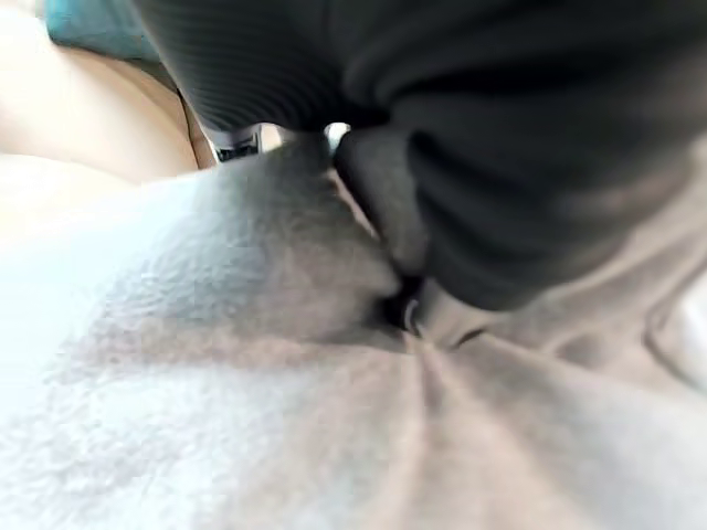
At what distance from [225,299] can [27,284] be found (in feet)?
0.127

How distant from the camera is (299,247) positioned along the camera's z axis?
0.278 ft

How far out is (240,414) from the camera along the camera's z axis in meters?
0.074

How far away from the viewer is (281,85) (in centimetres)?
6.8

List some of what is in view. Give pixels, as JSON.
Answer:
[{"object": "grey fabric", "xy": [222, 387]}]

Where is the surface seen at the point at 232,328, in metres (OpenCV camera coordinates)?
(-0.030, 0.010, 0.081)

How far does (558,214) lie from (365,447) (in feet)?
0.192

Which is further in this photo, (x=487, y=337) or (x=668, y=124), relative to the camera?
(x=487, y=337)

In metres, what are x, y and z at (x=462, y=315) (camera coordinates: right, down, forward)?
(0.025, 0.007, 0.086)

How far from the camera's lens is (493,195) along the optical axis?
57 mm

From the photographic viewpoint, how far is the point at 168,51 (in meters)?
0.064

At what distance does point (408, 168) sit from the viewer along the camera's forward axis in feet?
0.225

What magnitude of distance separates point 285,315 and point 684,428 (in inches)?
3.82

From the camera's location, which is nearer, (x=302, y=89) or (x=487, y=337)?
(x=302, y=89)

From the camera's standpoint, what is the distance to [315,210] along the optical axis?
0.283 feet

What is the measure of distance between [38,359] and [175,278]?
2.9 cm

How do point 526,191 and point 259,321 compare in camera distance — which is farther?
point 259,321

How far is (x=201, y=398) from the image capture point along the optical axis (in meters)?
0.074
